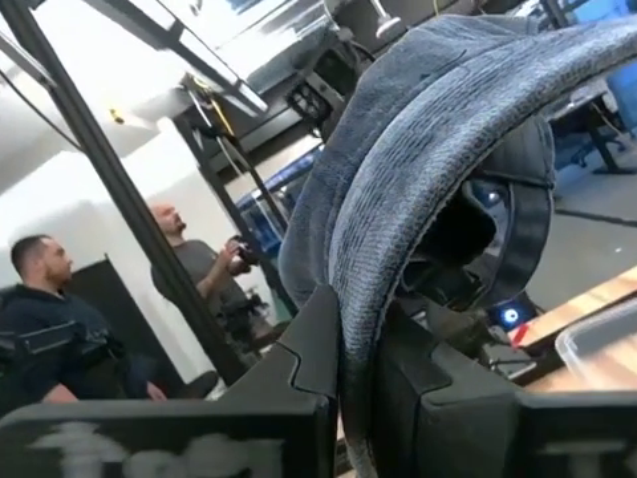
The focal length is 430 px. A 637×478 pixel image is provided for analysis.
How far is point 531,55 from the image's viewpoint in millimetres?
82

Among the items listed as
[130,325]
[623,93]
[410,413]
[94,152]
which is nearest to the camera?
[410,413]

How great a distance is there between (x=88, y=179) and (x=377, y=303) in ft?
13.21

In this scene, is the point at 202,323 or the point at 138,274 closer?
the point at 202,323

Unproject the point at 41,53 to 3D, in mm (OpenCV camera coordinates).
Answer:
(-455, -305, 695)

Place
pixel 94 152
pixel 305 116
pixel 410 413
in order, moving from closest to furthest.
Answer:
pixel 410 413, pixel 305 116, pixel 94 152

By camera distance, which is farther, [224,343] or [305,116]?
[224,343]

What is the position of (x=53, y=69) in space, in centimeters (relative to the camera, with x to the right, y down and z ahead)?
(-43.8, -27.9, 69.9)

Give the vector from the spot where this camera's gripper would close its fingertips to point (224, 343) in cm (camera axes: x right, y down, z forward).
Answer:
(-16.7, 15.8, 62.1)

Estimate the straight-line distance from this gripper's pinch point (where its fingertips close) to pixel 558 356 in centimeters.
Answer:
70.6

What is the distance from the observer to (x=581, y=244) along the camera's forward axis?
125.55 inches

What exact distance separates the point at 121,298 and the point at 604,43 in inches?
150.23

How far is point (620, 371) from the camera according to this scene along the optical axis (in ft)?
2.01

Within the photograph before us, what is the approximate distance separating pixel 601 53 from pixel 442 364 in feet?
0.20

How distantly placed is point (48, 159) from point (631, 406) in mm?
4232

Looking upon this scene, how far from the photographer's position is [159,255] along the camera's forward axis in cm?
71.9

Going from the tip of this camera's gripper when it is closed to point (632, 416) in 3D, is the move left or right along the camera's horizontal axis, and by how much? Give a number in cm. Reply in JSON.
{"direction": "right", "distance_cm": 1.7}

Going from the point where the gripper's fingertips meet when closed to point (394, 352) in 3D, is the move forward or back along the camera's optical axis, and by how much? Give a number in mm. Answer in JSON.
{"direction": "back", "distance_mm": 36}

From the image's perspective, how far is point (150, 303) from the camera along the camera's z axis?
11.697 feet

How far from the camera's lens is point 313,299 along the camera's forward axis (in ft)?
0.32

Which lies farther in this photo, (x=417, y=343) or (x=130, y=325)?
(x=130, y=325)

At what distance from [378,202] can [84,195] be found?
4009mm

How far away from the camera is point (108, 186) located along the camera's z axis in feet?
2.34

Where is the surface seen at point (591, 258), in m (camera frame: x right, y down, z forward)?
(1.833, 0.130, 2.918)

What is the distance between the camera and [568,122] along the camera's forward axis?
441.1 centimetres

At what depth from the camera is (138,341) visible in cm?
339.2

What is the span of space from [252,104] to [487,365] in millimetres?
3571
